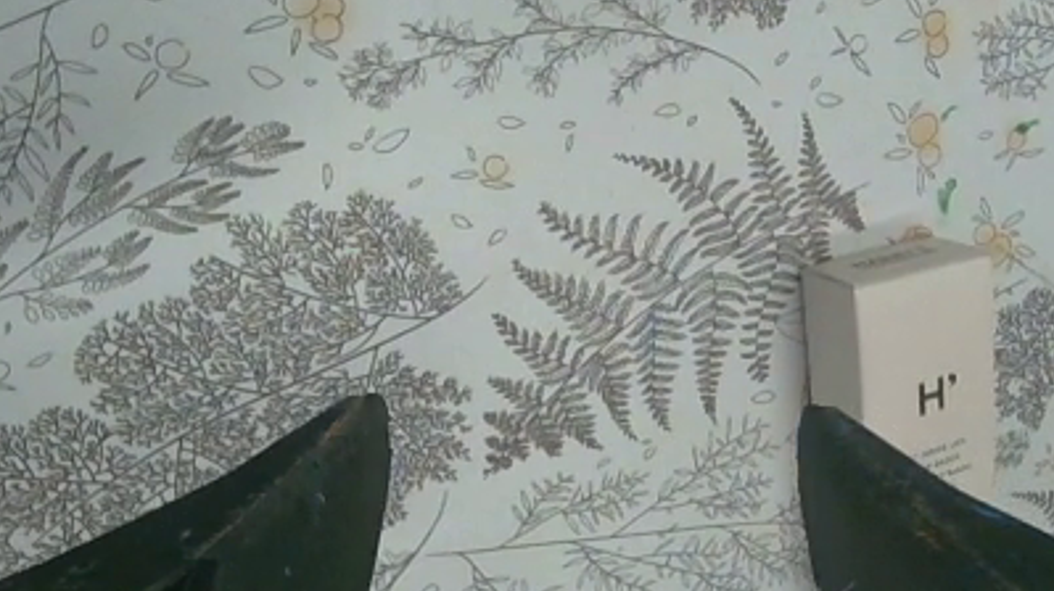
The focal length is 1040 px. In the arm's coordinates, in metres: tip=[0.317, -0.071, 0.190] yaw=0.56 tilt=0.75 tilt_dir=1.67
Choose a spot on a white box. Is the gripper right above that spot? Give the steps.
White box: pixel (899, 317)
Spot straight below the gripper: (377, 240)
Offset right in the picture ~ 0.162 m
Offset up in the picture ~ -0.031 m
Picture right, in the arm's axes = (cos(yaw), sin(yaw)) = (cos(0.56), sin(0.56)) = (0.847, 0.531)
Picture up, in the arm's axes = (-sin(yaw), cos(yaw)) = (-0.531, 0.847)
Move = offset right * picture right + offset up * picture up = 0.162 * (0.847, 0.531) + (-0.031) * (-0.531, 0.847) = (0.154, 0.060) m
New position = tip + move = (0.317, -0.071) + (0.154, 0.060) = (0.471, -0.011) m
Distance to move = sqrt(0.154**2 + 0.060**2) = 0.165 m
Lined up (within 0.02 m)? 0.165 >= 0.02, so no
